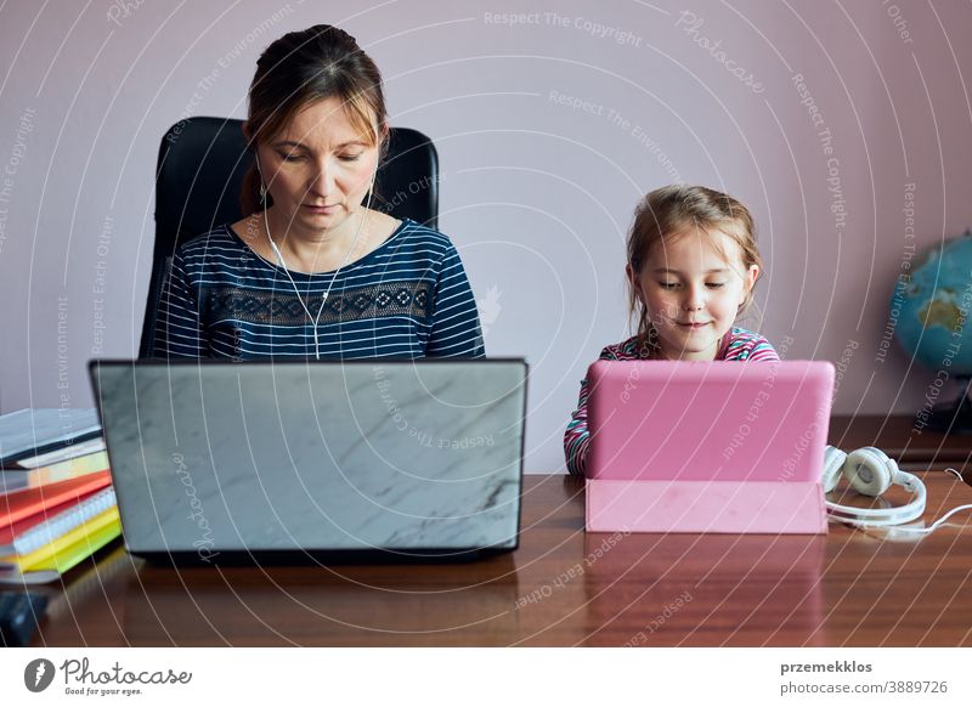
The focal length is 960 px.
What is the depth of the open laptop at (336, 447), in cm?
71.1
